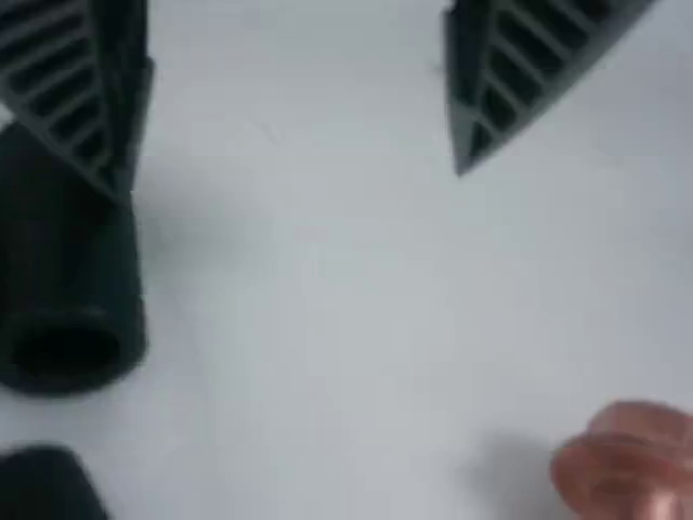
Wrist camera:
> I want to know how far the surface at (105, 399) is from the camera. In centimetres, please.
~23 cm
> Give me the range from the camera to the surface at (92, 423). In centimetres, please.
~23 cm
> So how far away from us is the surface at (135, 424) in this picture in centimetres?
~23 cm
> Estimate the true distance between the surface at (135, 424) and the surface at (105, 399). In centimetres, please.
~2 cm
